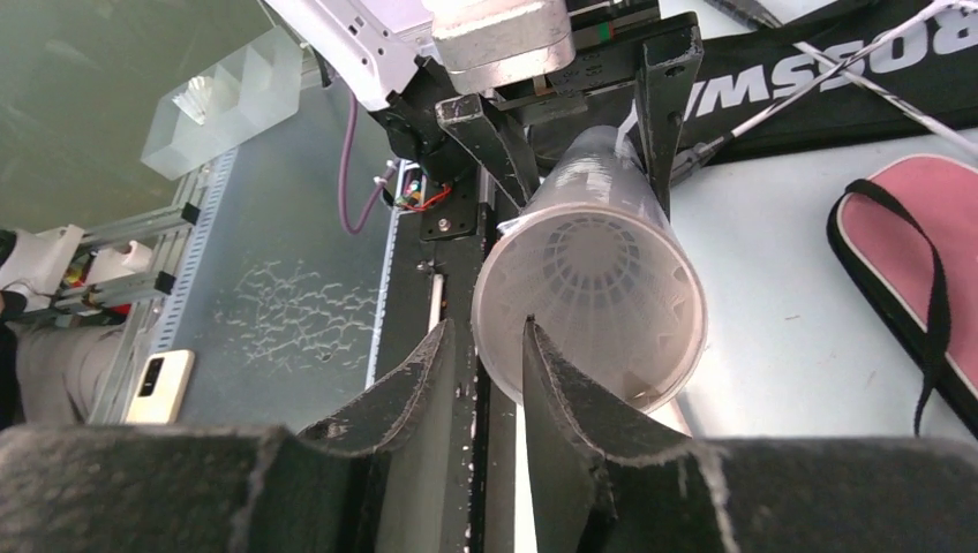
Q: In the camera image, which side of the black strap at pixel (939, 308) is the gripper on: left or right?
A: Left.
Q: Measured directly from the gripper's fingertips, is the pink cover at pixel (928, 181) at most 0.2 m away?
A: Nope.
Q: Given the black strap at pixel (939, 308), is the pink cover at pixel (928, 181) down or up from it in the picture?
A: Up.
